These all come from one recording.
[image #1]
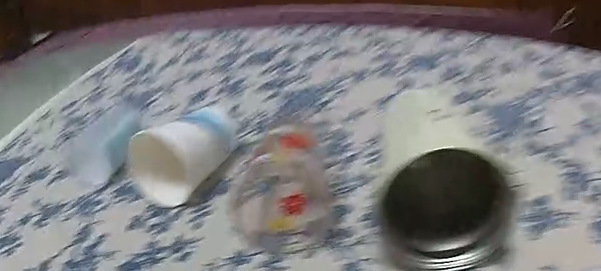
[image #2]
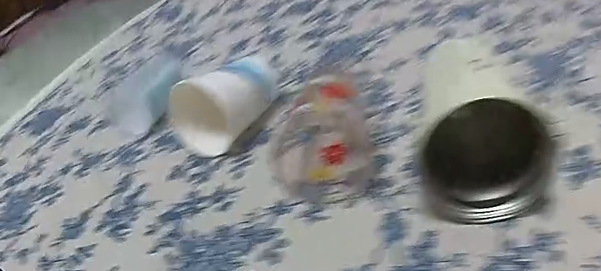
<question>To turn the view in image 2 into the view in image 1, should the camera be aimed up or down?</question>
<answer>up</answer>
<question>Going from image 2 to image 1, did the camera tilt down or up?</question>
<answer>up</answer>
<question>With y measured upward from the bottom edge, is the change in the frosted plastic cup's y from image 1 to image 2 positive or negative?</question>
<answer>positive</answer>
